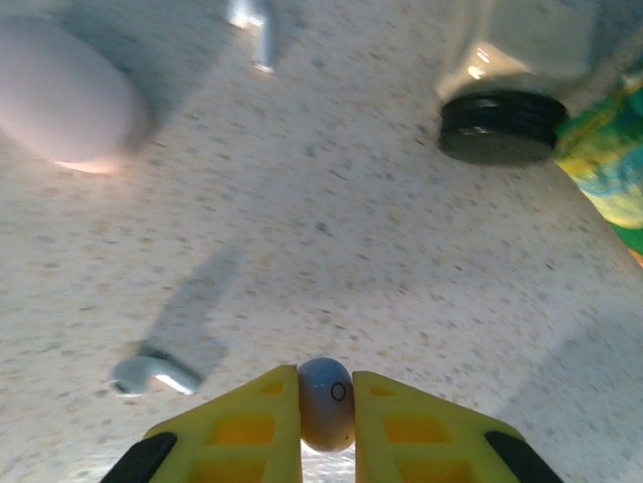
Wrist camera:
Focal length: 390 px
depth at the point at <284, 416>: 7 centimeters
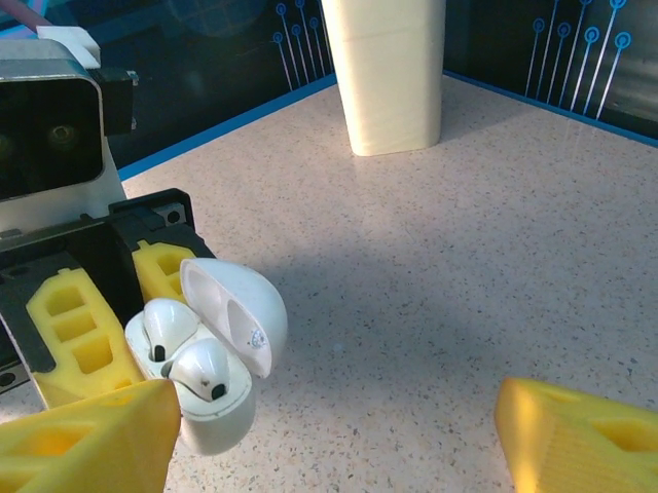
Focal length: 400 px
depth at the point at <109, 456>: 7 centimeters
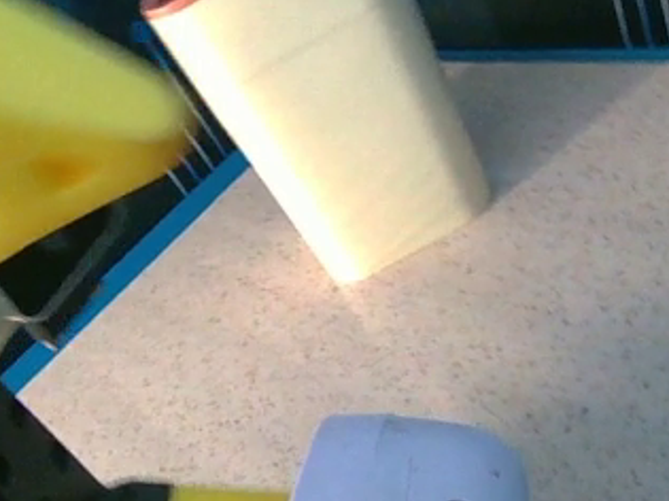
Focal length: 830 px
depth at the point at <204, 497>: 18 centimeters
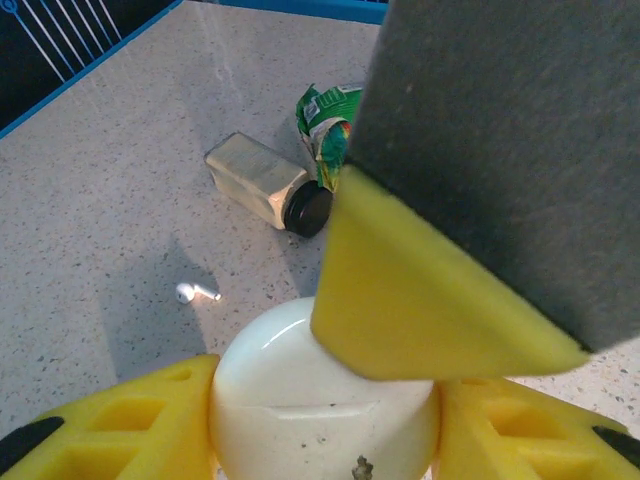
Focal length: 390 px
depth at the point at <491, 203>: 4 centimeters
